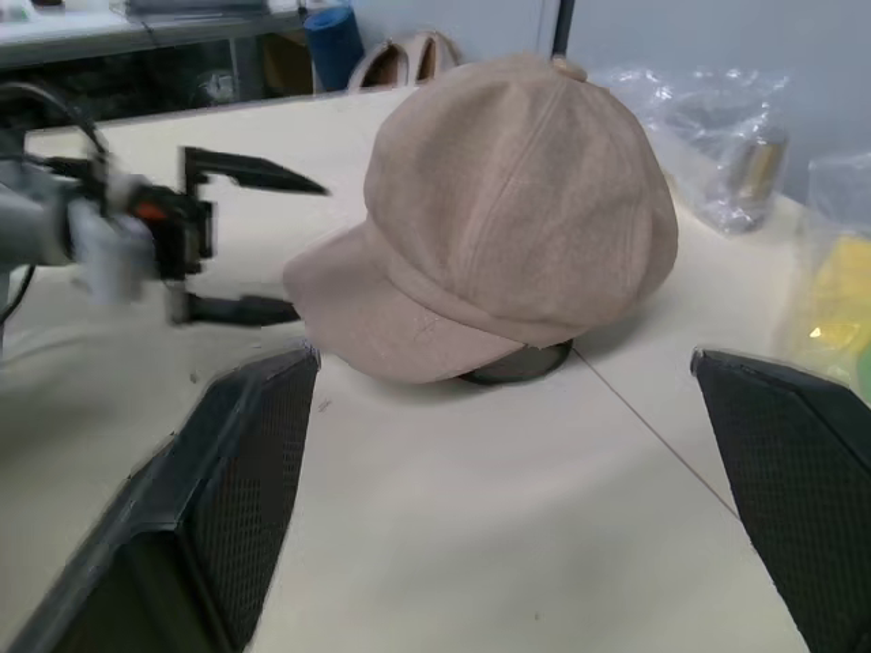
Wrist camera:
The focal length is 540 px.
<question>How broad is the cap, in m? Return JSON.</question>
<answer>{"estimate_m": 0.159}</answer>
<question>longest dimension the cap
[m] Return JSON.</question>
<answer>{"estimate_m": 0.249}</answer>
